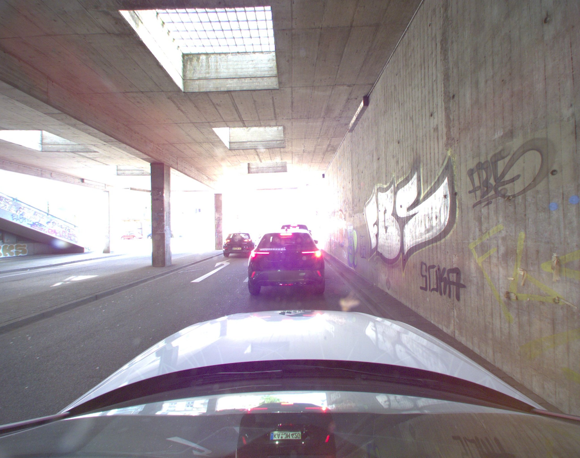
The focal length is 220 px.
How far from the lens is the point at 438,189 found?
3.02 meters

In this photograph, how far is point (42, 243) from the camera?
1460 centimetres

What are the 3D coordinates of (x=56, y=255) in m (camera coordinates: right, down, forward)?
(-15.58, 1.78, 14.23)

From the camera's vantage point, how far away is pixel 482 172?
2333mm

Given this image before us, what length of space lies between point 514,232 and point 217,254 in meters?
12.8

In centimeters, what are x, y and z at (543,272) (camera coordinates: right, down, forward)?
(202, 36, 176)

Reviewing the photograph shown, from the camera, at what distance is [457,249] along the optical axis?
107 inches

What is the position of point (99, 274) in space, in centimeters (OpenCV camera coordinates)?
(-680, 163, 759)

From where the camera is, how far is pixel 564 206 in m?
1.64

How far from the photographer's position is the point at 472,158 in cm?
247

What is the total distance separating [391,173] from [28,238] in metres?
21.0

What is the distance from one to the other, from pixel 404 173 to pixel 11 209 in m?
18.7

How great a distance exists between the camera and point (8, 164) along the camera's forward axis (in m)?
10.1

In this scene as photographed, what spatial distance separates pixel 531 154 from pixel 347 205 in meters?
6.25

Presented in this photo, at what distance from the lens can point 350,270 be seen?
7.35 metres

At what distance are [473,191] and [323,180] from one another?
12.1m

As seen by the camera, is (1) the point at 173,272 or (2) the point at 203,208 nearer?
(1) the point at 173,272

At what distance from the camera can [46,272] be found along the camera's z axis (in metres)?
8.60

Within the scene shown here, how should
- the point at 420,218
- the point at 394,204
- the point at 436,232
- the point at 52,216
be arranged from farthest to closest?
the point at 52,216 → the point at 394,204 → the point at 420,218 → the point at 436,232

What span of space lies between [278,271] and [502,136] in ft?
12.9

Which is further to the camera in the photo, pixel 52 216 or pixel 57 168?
pixel 52 216

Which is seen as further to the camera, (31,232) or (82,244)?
(82,244)

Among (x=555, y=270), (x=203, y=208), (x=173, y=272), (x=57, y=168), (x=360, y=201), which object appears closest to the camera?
(x=555, y=270)
